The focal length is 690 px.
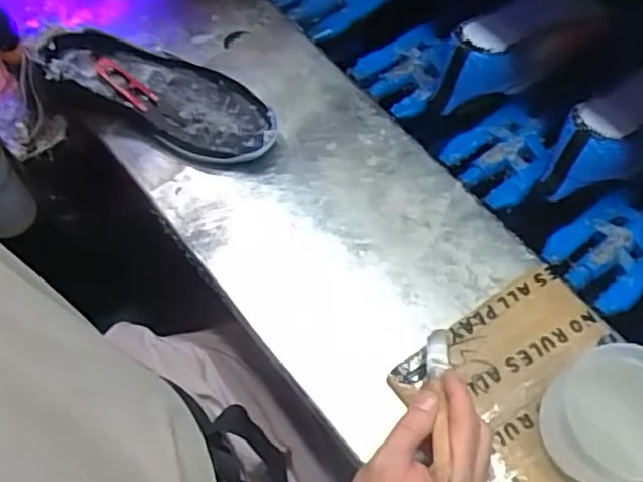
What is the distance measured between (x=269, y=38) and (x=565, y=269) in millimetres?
382

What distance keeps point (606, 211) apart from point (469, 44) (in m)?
0.213

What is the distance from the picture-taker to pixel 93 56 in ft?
2.236

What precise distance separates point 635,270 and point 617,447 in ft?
0.777

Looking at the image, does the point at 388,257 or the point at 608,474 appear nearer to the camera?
the point at 608,474

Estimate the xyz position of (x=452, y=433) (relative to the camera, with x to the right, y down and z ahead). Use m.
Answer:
(0.090, 0.133, 0.472)

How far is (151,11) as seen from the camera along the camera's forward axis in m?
0.747

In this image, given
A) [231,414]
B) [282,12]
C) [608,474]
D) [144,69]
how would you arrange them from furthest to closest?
[282,12] > [144,69] > [231,414] > [608,474]

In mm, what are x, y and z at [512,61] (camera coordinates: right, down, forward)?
(190, -179, 682)

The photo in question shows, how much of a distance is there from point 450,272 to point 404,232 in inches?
2.16

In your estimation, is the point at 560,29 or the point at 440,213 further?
the point at 560,29

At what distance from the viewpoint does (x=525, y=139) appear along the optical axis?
0.712m

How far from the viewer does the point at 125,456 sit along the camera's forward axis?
36.2 centimetres

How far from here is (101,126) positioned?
0.676 m

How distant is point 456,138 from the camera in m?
0.722

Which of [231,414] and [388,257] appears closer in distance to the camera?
[231,414]

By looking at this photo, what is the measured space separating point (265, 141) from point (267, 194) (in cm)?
5.0

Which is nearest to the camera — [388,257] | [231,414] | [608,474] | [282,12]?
[608,474]

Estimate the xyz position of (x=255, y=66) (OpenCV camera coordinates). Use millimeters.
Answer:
(-68, -179, 704)

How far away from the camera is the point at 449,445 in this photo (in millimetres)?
464

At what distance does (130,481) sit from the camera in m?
0.357

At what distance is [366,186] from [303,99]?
11.4cm

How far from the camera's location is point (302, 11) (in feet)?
2.605
